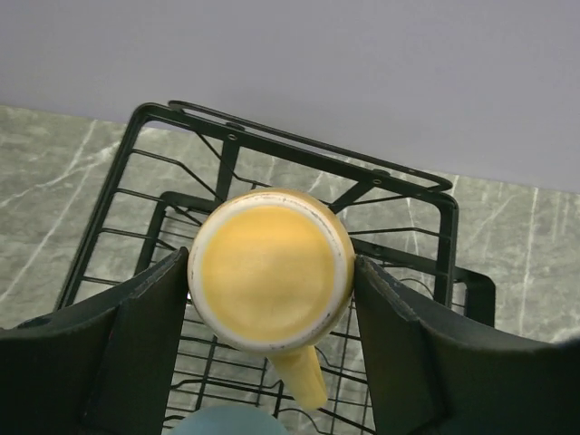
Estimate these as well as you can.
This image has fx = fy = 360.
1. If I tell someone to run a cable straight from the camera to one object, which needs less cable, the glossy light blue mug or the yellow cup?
The yellow cup
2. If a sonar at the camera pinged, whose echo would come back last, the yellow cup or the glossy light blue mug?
The glossy light blue mug
